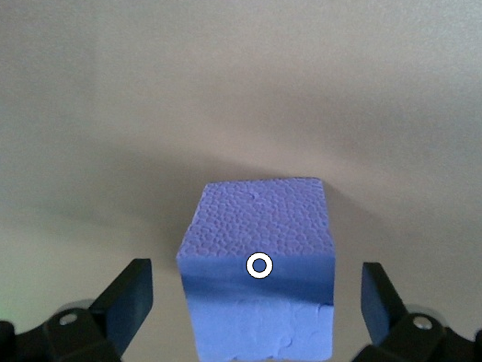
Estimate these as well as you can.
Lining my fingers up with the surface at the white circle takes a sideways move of 3 mm to the right.
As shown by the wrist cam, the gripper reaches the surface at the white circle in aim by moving up.
